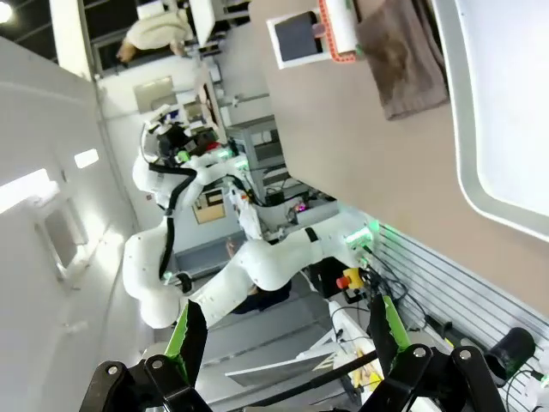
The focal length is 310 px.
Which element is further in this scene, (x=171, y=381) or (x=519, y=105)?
(x=519, y=105)

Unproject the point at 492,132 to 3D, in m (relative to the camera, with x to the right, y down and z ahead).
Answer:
(0.236, -0.087, 0.260)

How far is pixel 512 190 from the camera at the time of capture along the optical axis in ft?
0.84

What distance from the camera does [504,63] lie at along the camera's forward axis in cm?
21.0

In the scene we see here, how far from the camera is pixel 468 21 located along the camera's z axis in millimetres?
225

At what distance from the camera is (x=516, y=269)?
0.899 ft

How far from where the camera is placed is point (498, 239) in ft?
0.97

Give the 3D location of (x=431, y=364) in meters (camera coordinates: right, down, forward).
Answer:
(0.052, 0.048, 0.083)

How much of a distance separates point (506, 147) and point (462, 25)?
135 millimetres

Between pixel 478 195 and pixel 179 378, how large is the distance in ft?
1.14

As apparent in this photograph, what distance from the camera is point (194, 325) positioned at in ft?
0.39

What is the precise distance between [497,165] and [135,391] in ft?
1.18

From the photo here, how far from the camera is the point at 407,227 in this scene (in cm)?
48.4

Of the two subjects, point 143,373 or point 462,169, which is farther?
point 462,169

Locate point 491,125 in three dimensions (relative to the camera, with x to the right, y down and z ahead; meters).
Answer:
(0.234, -0.094, 0.258)

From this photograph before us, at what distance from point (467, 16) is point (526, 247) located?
251 mm

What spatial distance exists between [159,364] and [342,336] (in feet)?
3.39

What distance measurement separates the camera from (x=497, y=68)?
8.75 inches

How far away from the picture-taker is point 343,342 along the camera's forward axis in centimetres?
100.6

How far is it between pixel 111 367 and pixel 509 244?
382 millimetres
